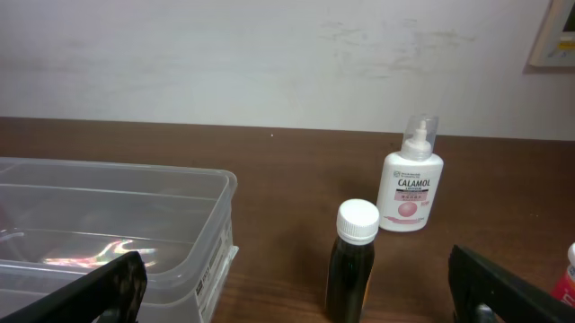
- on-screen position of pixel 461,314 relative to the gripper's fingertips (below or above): below
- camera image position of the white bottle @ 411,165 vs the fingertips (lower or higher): higher
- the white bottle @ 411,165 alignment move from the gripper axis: 13.0 cm to the right, 5.9 cm down
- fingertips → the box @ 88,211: 33.3 cm
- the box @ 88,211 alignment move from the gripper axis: 23.0 cm to the left, 12.2 cm down
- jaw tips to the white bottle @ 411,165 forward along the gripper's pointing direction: 20.2 cm
